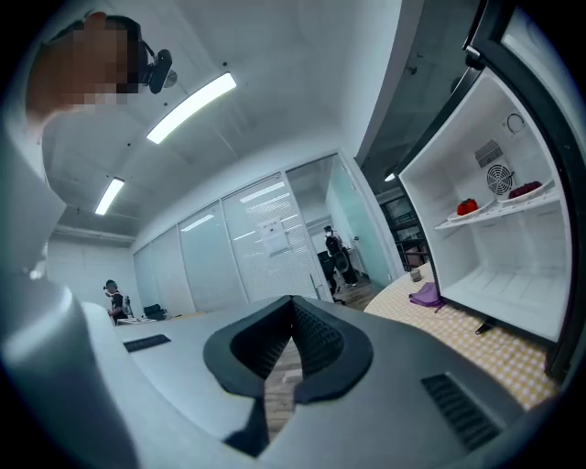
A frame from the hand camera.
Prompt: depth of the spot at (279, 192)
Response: 1.827 meters from the camera.

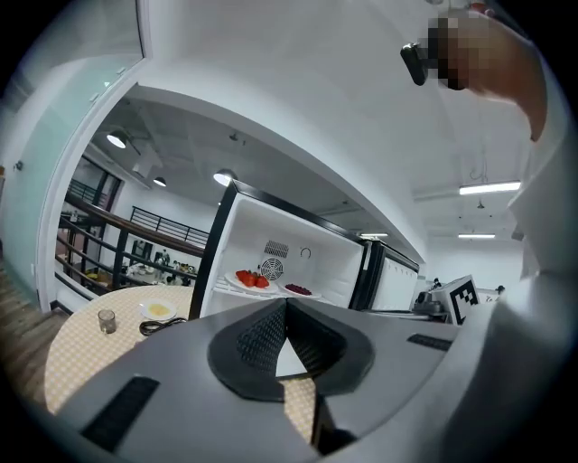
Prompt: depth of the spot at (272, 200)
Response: 0.253 meters from the camera.

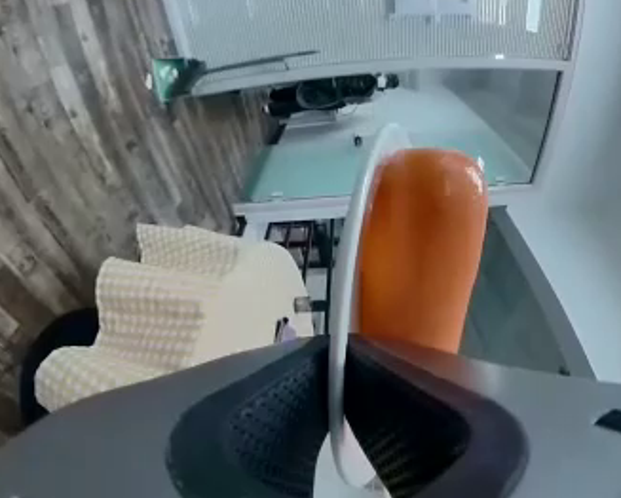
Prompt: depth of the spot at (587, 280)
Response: 1.227 meters from the camera.

